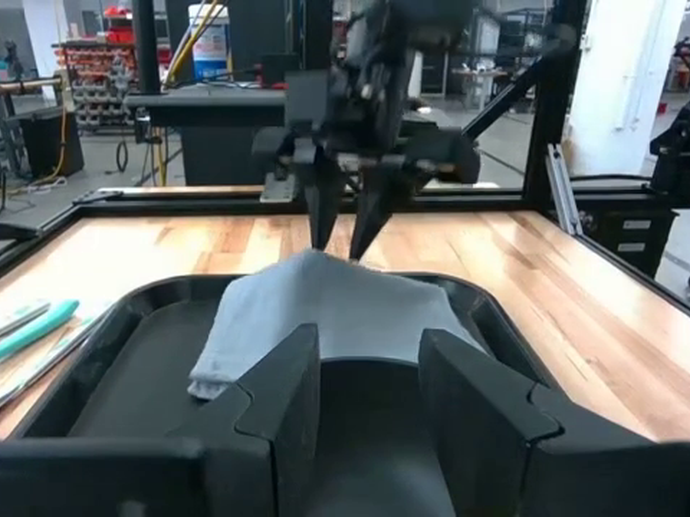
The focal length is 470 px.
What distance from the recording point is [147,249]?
595mm

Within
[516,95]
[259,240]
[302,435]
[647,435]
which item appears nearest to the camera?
[302,435]

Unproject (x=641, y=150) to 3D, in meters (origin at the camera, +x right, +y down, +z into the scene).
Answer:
(2.228, -0.815, 3.564)

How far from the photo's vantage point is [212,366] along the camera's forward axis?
336 mm

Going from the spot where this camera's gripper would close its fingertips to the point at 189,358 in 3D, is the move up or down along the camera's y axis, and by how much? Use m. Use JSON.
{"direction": "down", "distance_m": 0.063}

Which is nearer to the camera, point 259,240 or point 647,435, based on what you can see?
point 647,435

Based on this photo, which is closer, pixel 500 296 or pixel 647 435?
pixel 647 435

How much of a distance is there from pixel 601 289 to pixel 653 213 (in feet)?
1.183

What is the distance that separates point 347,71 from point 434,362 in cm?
26.7

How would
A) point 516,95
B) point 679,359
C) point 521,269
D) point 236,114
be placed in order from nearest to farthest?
point 679,359, point 521,269, point 516,95, point 236,114

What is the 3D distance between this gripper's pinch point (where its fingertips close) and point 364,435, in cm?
21.4

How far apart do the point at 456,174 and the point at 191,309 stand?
282mm

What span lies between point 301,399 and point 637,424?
336mm

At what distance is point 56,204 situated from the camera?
308.5cm

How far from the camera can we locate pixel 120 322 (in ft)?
1.345

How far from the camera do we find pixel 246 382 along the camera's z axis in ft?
0.246

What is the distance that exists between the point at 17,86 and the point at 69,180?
743 mm

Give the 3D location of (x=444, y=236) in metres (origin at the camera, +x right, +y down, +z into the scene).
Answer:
(0.137, -0.031, 0.649)

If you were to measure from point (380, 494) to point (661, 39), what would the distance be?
411.3 cm

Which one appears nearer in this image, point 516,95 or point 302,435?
point 302,435

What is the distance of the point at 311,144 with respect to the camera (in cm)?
36.7

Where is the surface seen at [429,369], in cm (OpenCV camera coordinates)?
(1.7, 2.3, 9.6)

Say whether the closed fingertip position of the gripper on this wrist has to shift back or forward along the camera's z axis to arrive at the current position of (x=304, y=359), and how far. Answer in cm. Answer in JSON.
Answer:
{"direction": "back", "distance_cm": 2.6}

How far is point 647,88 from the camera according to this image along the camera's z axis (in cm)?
344.7

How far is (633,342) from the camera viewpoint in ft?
1.360

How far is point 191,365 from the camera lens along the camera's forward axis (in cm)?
37.4

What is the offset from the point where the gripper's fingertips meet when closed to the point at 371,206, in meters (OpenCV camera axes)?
(0.014, -0.060, 0.244)
